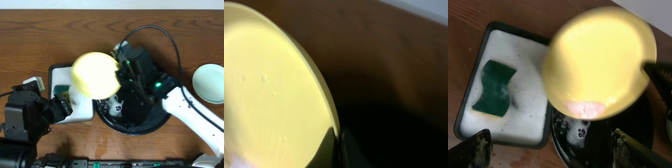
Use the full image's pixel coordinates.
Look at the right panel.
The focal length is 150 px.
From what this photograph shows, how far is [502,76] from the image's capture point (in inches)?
12.94

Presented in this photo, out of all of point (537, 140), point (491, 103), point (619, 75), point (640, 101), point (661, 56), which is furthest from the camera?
point (661, 56)

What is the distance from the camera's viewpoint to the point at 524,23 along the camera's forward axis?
41.9 cm

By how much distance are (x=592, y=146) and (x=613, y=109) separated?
18.5 cm

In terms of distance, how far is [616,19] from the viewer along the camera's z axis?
0.217 meters

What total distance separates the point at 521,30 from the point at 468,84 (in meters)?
0.179

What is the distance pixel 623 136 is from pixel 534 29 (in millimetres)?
404

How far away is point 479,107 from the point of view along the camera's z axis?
11.65 inches

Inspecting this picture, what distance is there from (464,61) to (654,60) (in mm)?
377

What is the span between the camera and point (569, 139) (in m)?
0.387

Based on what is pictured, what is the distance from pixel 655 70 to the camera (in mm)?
242

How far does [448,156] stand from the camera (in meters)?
0.058

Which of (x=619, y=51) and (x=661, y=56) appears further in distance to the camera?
(x=661, y=56)

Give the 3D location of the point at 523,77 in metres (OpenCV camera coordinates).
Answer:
(-0.090, -0.017, 0.369)

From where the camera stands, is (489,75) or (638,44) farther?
(489,75)

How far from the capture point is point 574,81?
0.240 metres

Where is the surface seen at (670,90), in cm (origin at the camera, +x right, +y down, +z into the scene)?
(15.8, 1.0, 22.3)

